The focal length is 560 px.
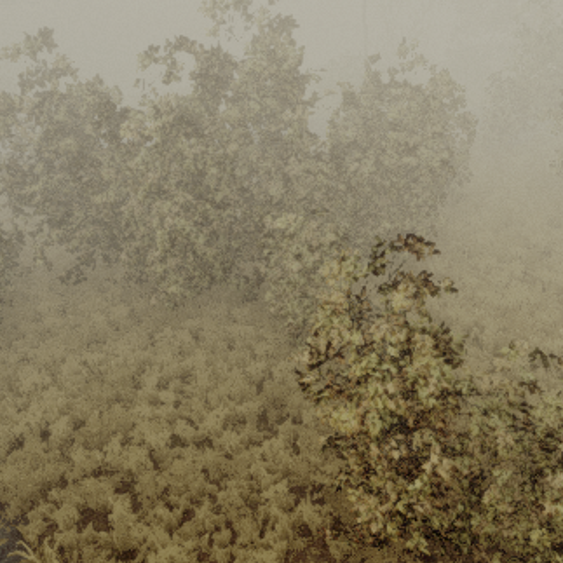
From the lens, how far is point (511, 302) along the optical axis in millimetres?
12918

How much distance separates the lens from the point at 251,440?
1037cm

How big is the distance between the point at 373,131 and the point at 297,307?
6.98m

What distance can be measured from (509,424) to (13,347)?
1238 centimetres

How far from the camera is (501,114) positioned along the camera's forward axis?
24.6 m

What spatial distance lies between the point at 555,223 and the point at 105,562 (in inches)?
614

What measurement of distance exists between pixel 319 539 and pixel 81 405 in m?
5.71

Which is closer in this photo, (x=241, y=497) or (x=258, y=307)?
(x=241, y=497)

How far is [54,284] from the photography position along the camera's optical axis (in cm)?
1687

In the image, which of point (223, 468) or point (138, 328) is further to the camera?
point (138, 328)

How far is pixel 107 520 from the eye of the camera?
912 centimetres

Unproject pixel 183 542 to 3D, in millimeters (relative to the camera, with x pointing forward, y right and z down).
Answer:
(7810, -1365, 3609)

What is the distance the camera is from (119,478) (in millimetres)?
9827

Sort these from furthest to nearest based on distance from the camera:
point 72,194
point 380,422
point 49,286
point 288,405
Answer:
1. point 49,286
2. point 72,194
3. point 288,405
4. point 380,422

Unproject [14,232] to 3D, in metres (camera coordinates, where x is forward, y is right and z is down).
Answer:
(16.31, -7.94, -1.46)

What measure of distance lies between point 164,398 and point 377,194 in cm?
824

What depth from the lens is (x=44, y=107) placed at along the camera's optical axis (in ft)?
46.2

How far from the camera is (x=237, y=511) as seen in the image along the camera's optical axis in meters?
8.47

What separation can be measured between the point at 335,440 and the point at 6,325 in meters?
11.3

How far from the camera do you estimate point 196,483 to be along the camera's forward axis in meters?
9.21

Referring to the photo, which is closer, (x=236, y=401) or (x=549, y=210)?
(x=236, y=401)

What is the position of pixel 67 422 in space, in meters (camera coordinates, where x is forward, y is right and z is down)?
(11.47, -4.43, 2.90)

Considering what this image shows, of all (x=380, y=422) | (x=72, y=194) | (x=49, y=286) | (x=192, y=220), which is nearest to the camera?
(x=380, y=422)
